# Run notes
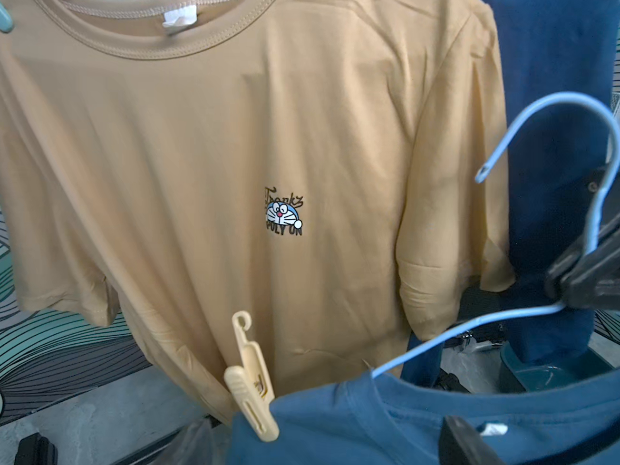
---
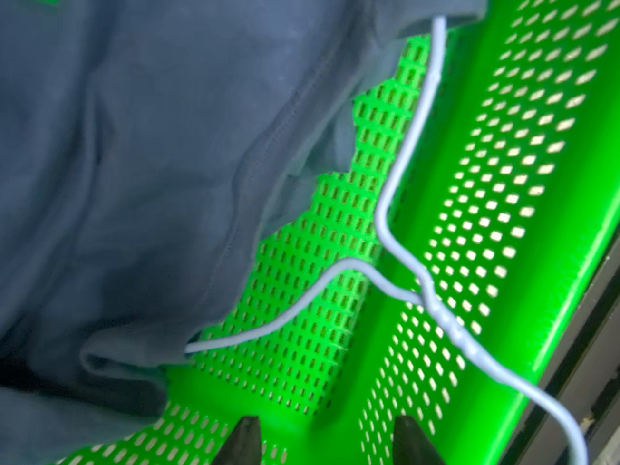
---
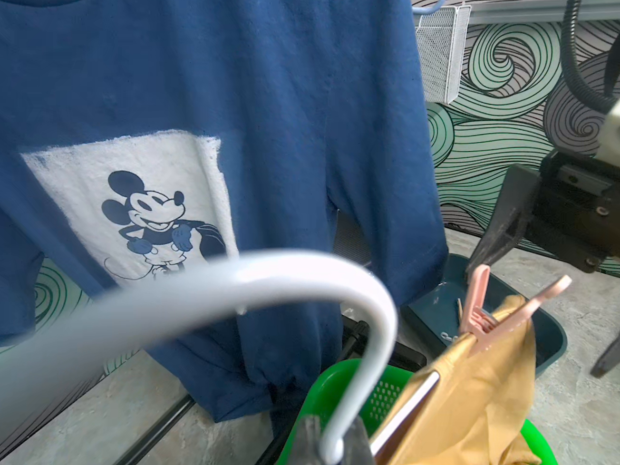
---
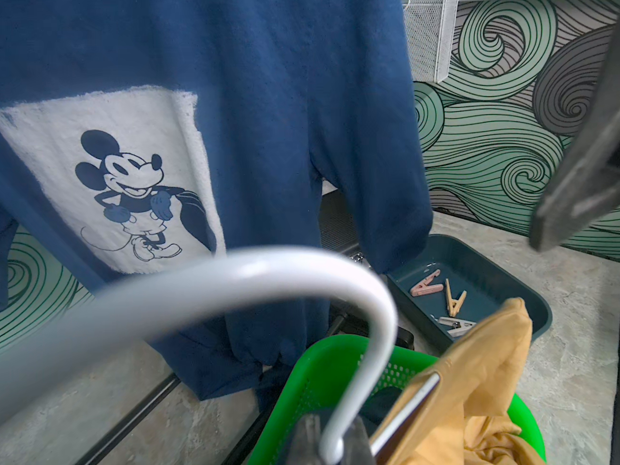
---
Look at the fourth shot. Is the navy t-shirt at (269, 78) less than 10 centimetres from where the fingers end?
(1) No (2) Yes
1

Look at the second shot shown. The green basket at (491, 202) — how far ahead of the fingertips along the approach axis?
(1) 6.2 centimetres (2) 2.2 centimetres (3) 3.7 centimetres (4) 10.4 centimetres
1

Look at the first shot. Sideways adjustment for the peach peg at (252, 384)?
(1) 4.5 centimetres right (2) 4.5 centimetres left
2

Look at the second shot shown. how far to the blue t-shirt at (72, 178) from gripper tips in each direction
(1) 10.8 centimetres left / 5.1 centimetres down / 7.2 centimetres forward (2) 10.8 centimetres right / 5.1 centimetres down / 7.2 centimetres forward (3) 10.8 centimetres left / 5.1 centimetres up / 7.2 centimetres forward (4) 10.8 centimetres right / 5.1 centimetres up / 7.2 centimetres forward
3

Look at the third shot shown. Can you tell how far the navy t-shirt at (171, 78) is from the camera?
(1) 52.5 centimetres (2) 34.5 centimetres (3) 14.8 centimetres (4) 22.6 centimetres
4

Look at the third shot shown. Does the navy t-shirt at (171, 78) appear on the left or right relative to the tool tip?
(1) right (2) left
2

